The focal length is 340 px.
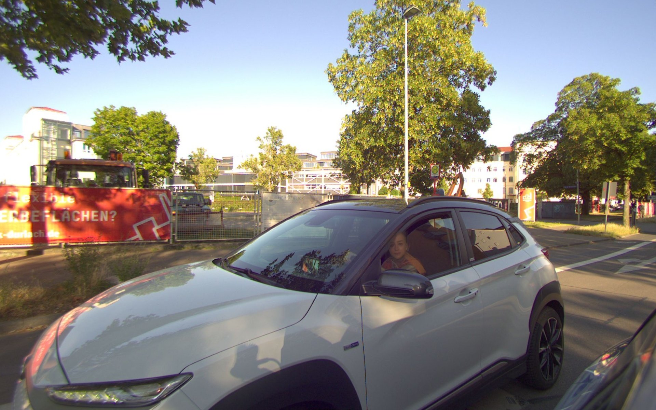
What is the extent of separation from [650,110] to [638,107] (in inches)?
60.0

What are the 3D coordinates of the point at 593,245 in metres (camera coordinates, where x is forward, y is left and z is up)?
(13.73, -10.92, -1.71)

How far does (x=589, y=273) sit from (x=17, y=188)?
13813 millimetres

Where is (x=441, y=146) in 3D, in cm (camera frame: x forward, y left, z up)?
(1568, -544, 244)

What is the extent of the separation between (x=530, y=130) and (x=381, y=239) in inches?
1718

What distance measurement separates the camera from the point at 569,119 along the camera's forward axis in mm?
22896

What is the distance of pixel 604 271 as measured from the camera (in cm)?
790

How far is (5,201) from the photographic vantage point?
834 cm

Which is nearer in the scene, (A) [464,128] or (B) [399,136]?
(A) [464,128]

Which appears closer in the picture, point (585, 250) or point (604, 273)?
point (604, 273)

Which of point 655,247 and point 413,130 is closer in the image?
point 655,247

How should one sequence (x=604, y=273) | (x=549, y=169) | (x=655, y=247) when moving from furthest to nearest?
(x=549, y=169) > (x=655, y=247) > (x=604, y=273)

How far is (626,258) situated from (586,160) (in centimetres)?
1492

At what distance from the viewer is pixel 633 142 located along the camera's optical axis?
66.9ft

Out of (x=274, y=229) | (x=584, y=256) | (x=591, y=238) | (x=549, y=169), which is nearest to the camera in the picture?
(x=274, y=229)

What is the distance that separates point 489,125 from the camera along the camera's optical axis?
1553 cm

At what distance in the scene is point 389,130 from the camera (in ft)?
55.8

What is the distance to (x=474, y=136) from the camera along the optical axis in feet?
55.6

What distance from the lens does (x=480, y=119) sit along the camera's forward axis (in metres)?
15.1

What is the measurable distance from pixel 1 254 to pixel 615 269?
49.2 ft

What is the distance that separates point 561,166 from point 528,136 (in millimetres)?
4788

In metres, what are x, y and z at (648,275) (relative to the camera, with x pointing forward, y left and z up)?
(7.54, -7.24, -1.59)

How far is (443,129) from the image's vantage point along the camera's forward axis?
15763 mm
